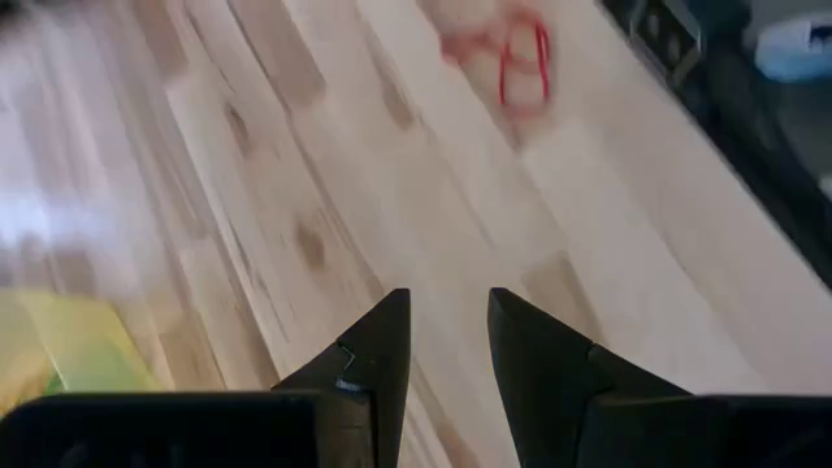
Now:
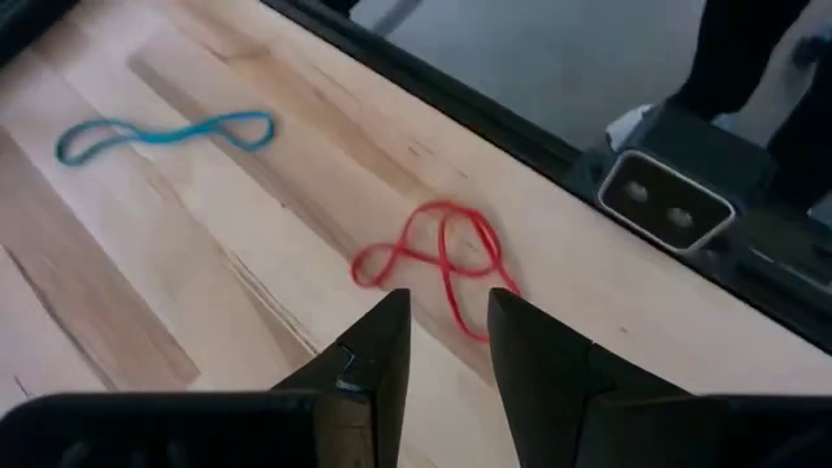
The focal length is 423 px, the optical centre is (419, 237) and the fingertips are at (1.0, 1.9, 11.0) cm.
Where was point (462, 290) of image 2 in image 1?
[512, 79]
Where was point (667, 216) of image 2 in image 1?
[668, 46]
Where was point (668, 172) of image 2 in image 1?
[668, 8]
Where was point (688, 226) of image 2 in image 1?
[676, 55]
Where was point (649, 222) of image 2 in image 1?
[656, 51]
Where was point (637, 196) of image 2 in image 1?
[653, 29]
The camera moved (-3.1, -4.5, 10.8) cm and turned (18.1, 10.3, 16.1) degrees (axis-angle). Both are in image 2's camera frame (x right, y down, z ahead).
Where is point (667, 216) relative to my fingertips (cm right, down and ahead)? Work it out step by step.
Same point in image 1: (668, 46)
Lens distortion: small
Corrected for the turn = (668, 46) rotated by (-18.1, -10.3, -16.1) degrees = (523, 157)
Parallax in x = 523 − 667 = -144 px
Pixels from centre = 523 − 419 = 104 px
Depth = (focal length × move right − pixels from centre × move ahead) ÷ parallax = (423 × (-3.1) − 104 × 10.8) ÷ (-144) = (-1311.3 − 1123.2) ÷ (-144) = -2434.5 ÷ (-144) = 16.9 cm
Right of the camera = (x − centre x) × depth ÷ focal length = (667 − 419) × 16.9 ÷ 423 = 9.9 cm
Down from the camera = (y − centre y) × depth ÷ focal length = (216 − 237) × 16.9 ÷ 423 = -0.8 cm
From the fingertips = (right, down, depth) − fingertips = (9.9, -0.8, 16.9) − (1.0, 1.9, 11.0) = (8.9, -2.7, 5.9) cm
Between the fingers? no
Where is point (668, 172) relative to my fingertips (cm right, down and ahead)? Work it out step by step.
Same point in image 1: (668, 8)
Lens distortion: small
Corrected for the turn = (668, 8) rotated by (-18.1, -10.3, -16.1) degrees = (511, 130)
Parallax in x = 511 − 668 = -157 px
Pixels from centre = 511 − 419 = 92 px
Depth = (focal length × move right − pixels from centre × move ahead) ÷ parallax = (423 × (-3.1) − 92 × 10.8) ÷ (-157) = (-1311.3 − 993.6) ÷ (-157) = -2304.9 ÷ (-157) = 14.7 cm
Right of the camera = (x − centre x) × depth ÷ focal length = (668 − 419) × 14.7 ÷ 423 = 8.7 cm
Down from the camera = (y − centre y) × depth ÷ focal length = (172 − 237) × 14.7 ÷ 423 = -2.3 cm
From the fingertips = (right, down, depth) − fingertips = (8.7, -2.3, 14.7) − (1.0, 1.9, 11.0) = (7.7, -4.2, 3.7) cm
Between the fingers? no
